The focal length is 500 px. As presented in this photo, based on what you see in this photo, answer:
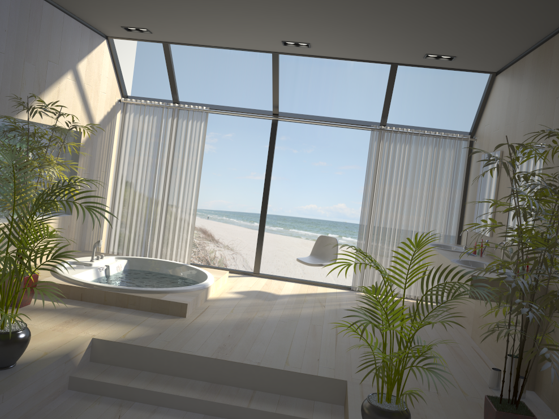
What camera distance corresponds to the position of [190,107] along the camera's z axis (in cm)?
642

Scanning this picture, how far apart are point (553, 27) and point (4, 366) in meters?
4.53

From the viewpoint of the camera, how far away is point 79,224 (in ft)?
19.6

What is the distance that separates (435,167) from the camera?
20.2 feet

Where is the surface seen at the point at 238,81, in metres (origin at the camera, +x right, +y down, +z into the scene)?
(-1.35, -4.21, 16.30)

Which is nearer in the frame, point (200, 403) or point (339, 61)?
point (200, 403)

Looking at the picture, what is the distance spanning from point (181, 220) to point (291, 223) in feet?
34.2

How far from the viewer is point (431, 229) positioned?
618 cm

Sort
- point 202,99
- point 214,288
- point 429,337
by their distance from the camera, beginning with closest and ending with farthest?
point 429,337 < point 214,288 < point 202,99

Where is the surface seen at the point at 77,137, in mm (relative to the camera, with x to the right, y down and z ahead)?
(-2327, -836, 5736)

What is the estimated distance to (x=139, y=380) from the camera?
11.4ft

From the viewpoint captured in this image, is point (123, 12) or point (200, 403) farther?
point (123, 12)

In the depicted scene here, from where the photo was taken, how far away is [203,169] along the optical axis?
16.3 metres

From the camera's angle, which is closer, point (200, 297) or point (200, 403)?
point (200, 403)

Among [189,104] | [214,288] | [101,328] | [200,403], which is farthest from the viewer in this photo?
[189,104]

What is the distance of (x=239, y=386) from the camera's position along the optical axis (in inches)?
140

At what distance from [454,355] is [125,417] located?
2669 mm

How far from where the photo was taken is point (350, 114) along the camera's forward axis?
16397 millimetres

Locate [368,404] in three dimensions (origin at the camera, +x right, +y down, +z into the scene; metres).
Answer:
(0.46, 1.02, 2.67)

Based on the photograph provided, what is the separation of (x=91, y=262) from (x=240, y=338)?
89.2 inches

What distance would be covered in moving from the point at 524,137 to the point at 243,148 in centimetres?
1265

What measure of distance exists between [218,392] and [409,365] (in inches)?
58.6

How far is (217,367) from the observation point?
356 cm
